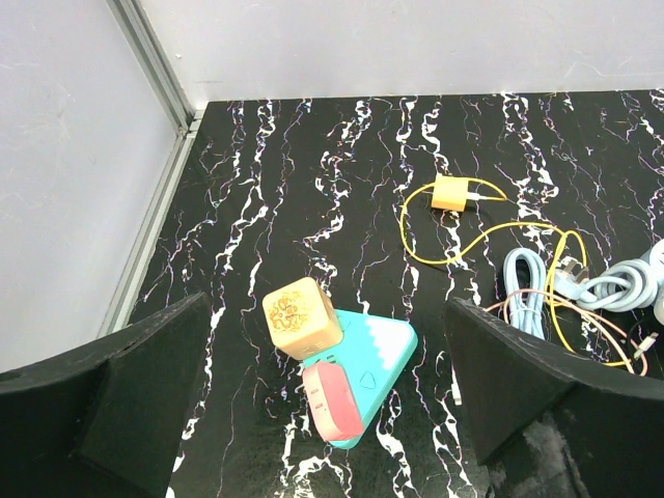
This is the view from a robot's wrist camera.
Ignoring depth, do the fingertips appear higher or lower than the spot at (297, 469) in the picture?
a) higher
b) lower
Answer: a
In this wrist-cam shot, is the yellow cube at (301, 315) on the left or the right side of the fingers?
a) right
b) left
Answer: b
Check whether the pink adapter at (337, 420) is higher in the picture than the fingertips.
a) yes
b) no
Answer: b
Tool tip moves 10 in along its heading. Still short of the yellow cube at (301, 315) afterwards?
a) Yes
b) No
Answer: b
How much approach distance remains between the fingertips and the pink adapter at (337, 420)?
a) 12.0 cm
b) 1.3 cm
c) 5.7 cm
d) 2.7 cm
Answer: d
